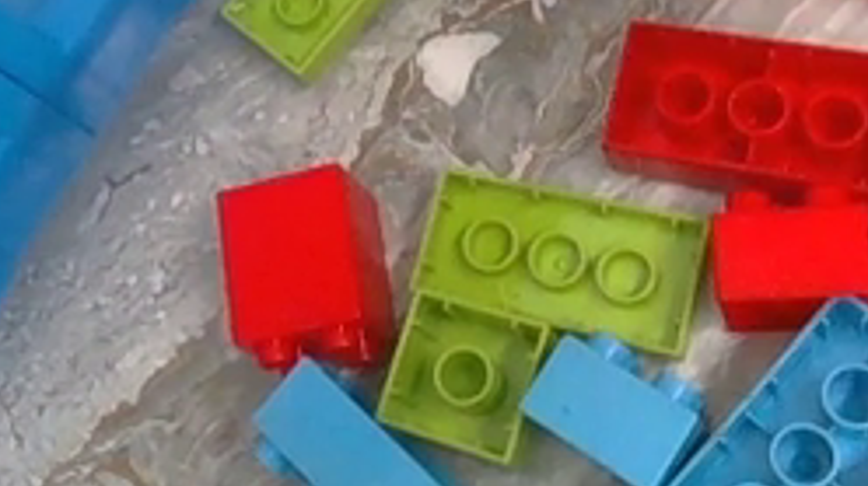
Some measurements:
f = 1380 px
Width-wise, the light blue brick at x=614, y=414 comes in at 2 cm.
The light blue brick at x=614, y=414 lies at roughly 28 cm from the camera.
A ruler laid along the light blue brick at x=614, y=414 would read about 3 cm.
